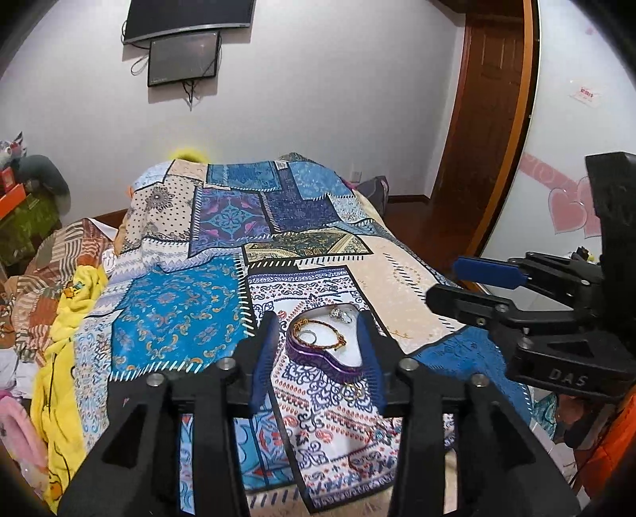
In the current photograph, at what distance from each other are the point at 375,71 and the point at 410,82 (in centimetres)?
33.6

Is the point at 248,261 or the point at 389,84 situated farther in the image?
the point at 389,84

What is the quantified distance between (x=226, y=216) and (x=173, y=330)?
390 millimetres

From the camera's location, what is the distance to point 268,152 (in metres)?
1.431

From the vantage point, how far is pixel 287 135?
1.405m

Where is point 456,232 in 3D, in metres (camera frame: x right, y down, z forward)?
(1.183, -0.208, 1.852)

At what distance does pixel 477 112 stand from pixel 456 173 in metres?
0.582

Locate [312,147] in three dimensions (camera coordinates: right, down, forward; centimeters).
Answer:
(-4.1, -72.5, 152.5)

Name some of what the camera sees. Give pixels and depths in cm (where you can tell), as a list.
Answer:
- small gold ring (354, 392)
- patchwork bedspread (175, 318): 27.8 cm
- wooden door (489, 119): 129.9 cm
- purple heart-shaped box (318, 360): 24.7 cm
- gold bangle (318, 332)

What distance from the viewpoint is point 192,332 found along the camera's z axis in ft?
0.894

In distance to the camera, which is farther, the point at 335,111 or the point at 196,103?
the point at 335,111

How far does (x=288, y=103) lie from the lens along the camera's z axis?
4.169ft

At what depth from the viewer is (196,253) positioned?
0.470 meters

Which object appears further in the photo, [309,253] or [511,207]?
[511,207]

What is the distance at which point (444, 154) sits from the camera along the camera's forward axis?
72.77 inches

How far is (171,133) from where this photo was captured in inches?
42.80

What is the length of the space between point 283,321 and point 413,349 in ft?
0.577

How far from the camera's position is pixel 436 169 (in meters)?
1.978
